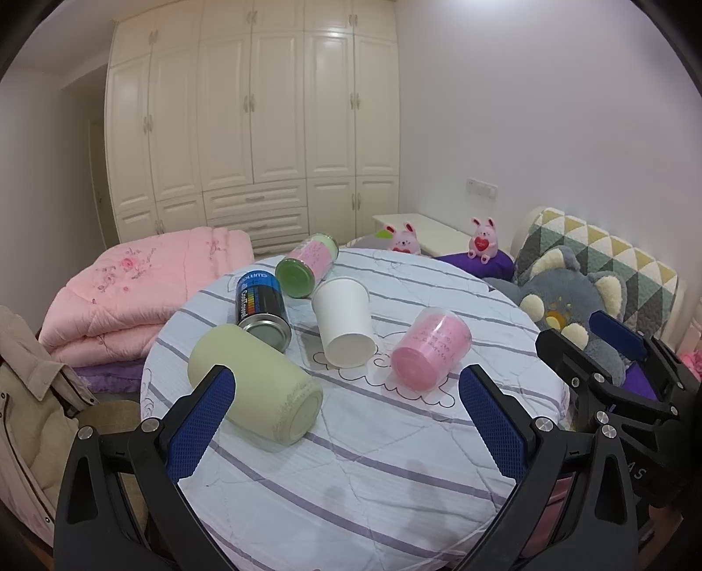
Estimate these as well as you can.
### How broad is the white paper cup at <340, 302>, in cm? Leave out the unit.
6

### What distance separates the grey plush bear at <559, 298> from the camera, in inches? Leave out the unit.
24

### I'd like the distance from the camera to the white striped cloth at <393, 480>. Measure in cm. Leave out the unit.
16

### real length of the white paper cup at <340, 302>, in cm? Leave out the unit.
10

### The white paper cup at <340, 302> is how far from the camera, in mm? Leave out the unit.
289

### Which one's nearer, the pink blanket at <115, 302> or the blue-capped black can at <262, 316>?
blue-capped black can

